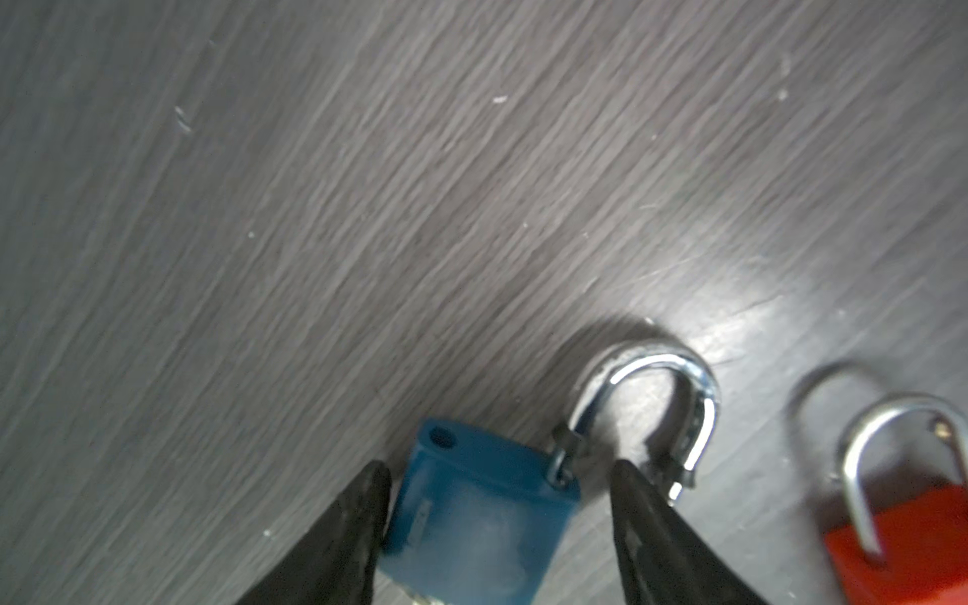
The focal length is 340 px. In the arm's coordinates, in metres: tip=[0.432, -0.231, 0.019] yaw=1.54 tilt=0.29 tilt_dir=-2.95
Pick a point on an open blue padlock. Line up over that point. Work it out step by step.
Open blue padlock: pixel (472, 518)
Spot straight below the gripper: (493, 484)
Offset right in the picture ~ -0.005 m
Offset up in the picture ~ 0.002 m
Picture right, in the arm's axes = (cos(yaw), sin(yaw)) = (cos(1.54), sin(1.54)) = (0.031, 1.000)
Picture up, in the arm's axes = (-sin(yaw), cos(yaw)) = (-1.000, 0.031)
Move = offset right * picture right + offset up * picture up = -0.005 * (0.031, 1.000) + 0.002 * (-1.000, 0.031) = (-0.002, -0.005) m
Goal = tip + move = (0.432, -0.231) + (-0.002, -0.005) = (0.430, -0.236) m
Distance to move = sqrt((-0.002)**2 + (-0.005)**2) = 0.005 m
Lined up already (within 0.02 m)? 0.005 < 0.02, so yes
